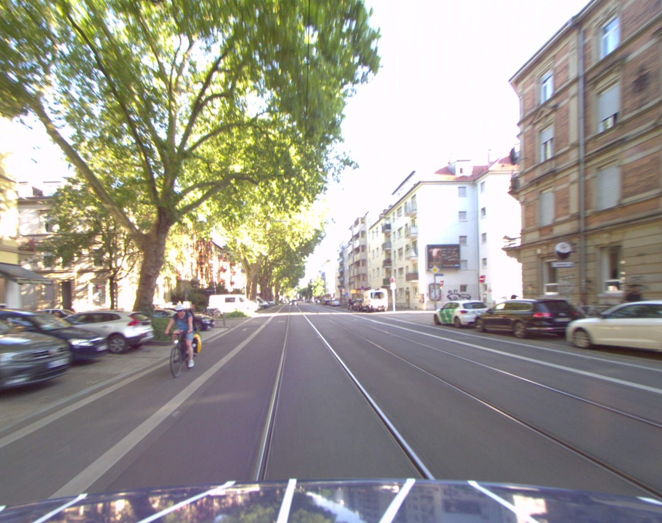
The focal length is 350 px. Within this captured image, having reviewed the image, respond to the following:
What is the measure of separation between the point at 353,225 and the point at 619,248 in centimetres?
6018

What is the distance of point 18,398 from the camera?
5869 millimetres

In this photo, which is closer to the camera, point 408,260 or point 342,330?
point 342,330

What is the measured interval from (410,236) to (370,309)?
11.0 metres

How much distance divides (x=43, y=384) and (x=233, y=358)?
16.4 ft

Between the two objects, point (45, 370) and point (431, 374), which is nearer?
point (45, 370)

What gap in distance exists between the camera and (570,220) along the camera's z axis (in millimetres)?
20056

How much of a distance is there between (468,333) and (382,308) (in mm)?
20722

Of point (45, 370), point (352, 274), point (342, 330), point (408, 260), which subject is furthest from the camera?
point (352, 274)

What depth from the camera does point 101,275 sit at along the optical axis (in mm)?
33301

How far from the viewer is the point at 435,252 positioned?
40.3 m

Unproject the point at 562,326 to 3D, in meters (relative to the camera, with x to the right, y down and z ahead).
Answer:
(7.94, 2.34, 12.91)

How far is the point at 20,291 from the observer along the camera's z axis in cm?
1984

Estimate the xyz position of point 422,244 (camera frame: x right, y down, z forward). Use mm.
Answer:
(10058, -1713, 41310)

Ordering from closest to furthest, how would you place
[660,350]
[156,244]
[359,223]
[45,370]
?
[45,370] < [660,350] < [156,244] < [359,223]

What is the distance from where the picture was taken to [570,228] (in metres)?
20.2

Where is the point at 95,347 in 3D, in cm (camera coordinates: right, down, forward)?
(-652, 234, 880)

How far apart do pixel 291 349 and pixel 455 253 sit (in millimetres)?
32844

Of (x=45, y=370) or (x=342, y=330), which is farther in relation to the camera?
(x=342, y=330)

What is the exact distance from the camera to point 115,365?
942cm

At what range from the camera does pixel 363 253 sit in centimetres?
6949

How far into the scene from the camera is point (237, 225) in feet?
117

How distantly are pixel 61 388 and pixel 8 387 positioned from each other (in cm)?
159
